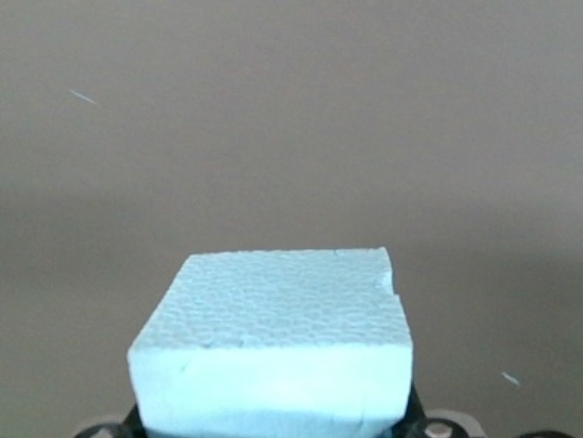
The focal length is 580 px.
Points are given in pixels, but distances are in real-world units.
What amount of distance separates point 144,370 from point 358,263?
6.7 cm

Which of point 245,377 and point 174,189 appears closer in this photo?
point 245,377

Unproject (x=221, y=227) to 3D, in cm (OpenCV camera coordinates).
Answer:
(-5.4, 0.7, 45.8)

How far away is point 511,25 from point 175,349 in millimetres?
372

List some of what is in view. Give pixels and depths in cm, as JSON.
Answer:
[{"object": "blue block", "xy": [275, 370], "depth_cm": 12.0}]

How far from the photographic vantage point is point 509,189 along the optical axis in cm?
43.5

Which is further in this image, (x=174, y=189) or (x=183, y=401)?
(x=174, y=189)

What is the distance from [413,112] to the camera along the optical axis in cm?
42.2

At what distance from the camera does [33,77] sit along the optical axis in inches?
16.99

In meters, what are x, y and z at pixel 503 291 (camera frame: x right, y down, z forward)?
(0.172, 0.059, 0.461)

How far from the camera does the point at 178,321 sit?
13.4cm

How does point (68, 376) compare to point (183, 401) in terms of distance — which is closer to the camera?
point (183, 401)

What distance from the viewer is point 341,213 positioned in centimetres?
44.9

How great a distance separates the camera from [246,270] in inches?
6.37

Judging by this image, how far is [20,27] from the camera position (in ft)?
1.381

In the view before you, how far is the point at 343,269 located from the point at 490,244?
323 mm

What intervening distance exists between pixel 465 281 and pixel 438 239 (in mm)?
43

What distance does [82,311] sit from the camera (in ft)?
1.597
